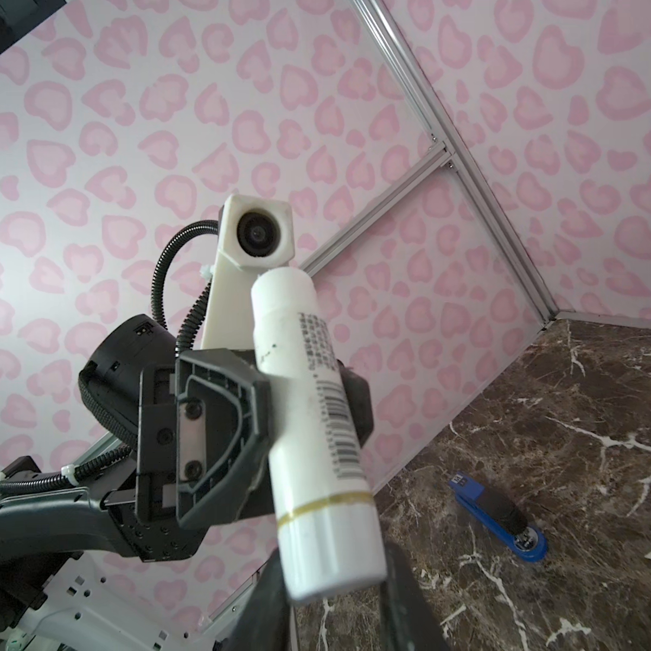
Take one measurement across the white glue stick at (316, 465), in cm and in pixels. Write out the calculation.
Real span ≈ 9.0 cm
Edge pixels: (280, 267), (340, 593)
Span in pixels = √((340 - 280)² + (593 - 267)²) = 331 px
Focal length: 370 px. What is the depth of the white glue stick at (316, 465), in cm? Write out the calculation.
Distance = focal length × real span / span in pixels = 370 × 9.0 / 331 = 10.1 cm
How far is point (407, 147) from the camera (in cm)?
72.4
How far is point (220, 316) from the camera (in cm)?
17.9
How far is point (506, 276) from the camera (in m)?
0.791
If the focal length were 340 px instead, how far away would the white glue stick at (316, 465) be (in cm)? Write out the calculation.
Distance = focal length × real span / span in pixels = 340 × 9.0 / 331 = 9.2 cm
